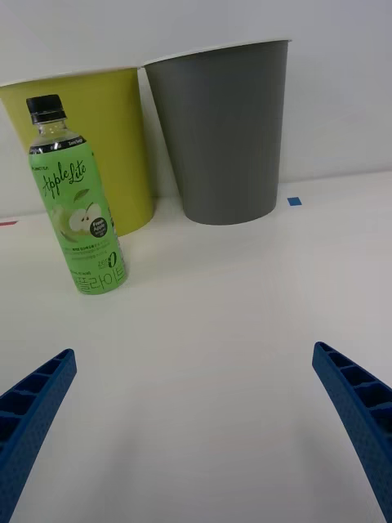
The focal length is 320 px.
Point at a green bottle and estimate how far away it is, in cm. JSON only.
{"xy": [65, 173], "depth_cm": 30.3}
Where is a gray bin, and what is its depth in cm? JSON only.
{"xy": [222, 127], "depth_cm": 41.1}
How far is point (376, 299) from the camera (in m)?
0.299
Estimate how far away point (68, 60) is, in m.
0.521
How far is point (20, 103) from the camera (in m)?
0.395
